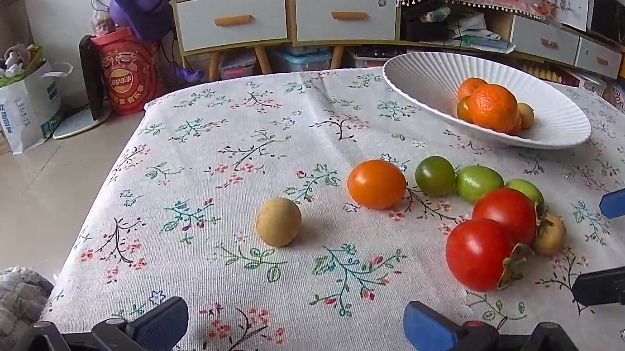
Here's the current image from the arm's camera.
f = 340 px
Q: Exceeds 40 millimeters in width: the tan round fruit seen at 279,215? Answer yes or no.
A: No.
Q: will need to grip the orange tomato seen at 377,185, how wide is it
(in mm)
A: Approximately 35 millimeters.
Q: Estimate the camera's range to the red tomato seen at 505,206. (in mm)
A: Maybe 158 millimeters.
